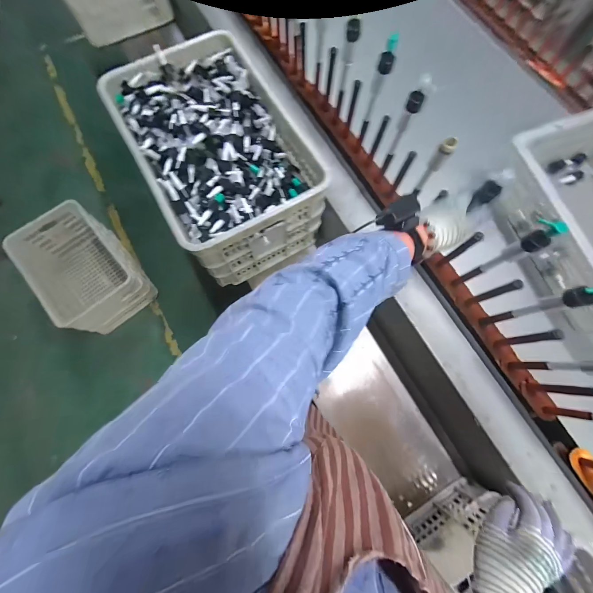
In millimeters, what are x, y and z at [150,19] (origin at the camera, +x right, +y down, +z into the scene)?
(-533, -1015, 1004)

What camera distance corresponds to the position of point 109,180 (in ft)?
5.141

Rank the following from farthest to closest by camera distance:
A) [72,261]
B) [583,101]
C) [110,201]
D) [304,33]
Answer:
[110,201]
[72,261]
[583,101]
[304,33]

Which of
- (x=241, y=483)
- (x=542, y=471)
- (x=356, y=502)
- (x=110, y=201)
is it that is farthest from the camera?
(x=110, y=201)

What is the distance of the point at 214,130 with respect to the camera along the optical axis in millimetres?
642

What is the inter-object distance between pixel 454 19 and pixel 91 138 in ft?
6.010

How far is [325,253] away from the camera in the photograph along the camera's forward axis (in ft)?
1.064

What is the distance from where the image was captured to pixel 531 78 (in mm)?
811

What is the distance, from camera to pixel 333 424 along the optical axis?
726 millimetres

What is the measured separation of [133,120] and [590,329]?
1.133 m

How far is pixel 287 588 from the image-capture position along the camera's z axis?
13.3 cm

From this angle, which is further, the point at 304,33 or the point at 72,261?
the point at 72,261

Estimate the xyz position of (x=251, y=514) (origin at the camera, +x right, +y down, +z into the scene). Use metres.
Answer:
(-0.021, 0.101, 0.127)

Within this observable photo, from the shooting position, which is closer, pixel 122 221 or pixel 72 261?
pixel 72 261

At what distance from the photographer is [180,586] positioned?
10.0 cm

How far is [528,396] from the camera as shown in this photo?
560 mm

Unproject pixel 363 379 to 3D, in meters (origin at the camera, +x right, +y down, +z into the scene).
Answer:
(0.185, 0.229, 0.757)

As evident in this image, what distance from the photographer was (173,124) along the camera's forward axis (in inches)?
24.59

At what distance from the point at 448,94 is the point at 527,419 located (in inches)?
40.95

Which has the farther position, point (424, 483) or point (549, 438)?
point (424, 483)

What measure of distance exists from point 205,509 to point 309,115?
0.885 meters

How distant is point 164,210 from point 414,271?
0.570m

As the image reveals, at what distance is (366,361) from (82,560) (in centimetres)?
73.5
